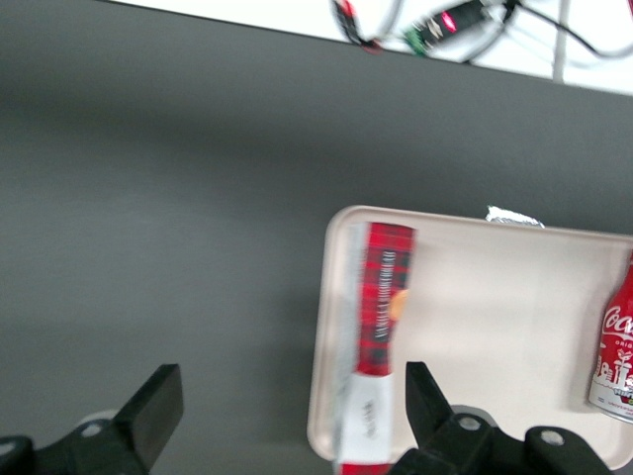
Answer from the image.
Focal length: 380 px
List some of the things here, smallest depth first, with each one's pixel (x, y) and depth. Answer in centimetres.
red plaid snack package: [380, 253], 30.1 cm
beige plastic tray: [505, 320], 43.0 cm

